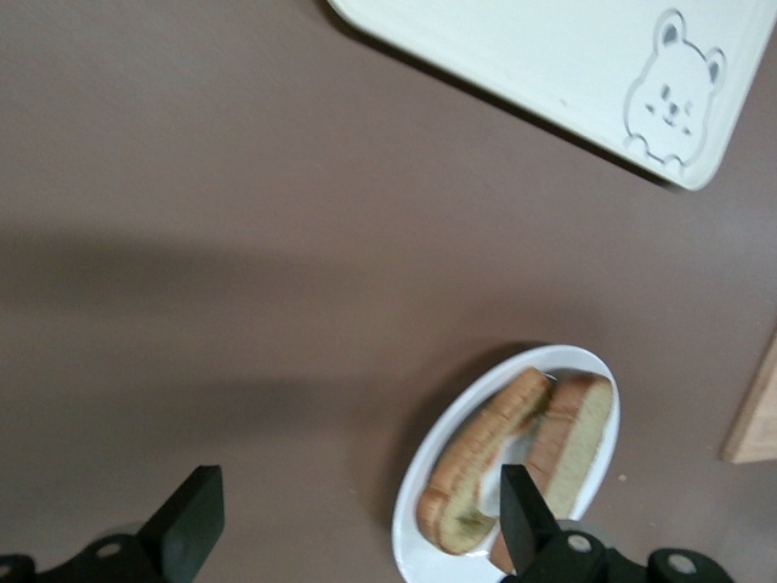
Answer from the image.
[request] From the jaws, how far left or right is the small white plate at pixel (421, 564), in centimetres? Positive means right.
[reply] 3.2
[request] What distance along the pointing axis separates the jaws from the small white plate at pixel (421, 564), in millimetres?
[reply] 167
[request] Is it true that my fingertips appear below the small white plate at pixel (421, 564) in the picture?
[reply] no
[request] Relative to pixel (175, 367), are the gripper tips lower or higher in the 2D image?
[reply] lower
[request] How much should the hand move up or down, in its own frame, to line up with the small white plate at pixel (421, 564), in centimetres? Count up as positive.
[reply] -15.0
